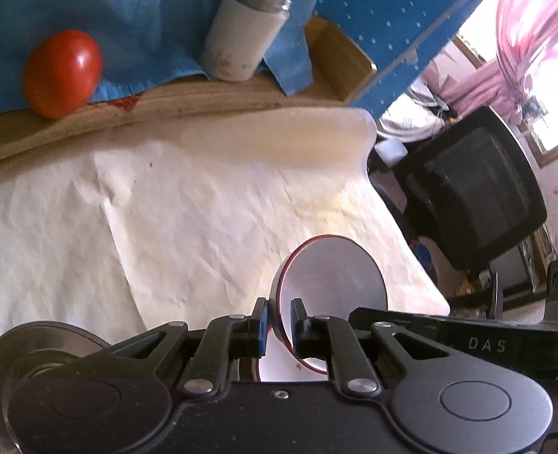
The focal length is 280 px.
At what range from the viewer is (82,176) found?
22.0 cm

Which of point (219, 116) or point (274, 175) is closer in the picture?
point (219, 116)

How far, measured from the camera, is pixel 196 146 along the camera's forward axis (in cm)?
29.4

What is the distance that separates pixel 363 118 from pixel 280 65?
0.443 ft

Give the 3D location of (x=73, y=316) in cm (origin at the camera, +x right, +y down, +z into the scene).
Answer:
(-17.0, 7.2, 17.5)

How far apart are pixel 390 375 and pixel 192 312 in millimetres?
196

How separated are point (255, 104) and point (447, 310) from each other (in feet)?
1.27

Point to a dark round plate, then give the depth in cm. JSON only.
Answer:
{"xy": [50, 344], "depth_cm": 13.7}

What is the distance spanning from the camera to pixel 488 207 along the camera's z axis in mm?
739

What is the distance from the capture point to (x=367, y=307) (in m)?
0.17

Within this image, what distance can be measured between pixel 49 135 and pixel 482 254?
1131 millimetres

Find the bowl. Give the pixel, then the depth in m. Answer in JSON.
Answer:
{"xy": [332, 276], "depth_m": 0.173}

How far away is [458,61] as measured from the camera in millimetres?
1653

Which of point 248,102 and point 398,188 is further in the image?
point 398,188

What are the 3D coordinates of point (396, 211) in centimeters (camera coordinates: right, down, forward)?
(44.7, -6.1, 99.5)

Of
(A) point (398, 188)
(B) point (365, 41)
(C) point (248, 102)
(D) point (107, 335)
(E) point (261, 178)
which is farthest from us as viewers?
(A) point (398, 188)

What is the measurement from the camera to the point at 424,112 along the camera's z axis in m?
1.62

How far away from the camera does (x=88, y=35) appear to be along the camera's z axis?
0.14 m

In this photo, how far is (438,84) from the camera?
1871mm
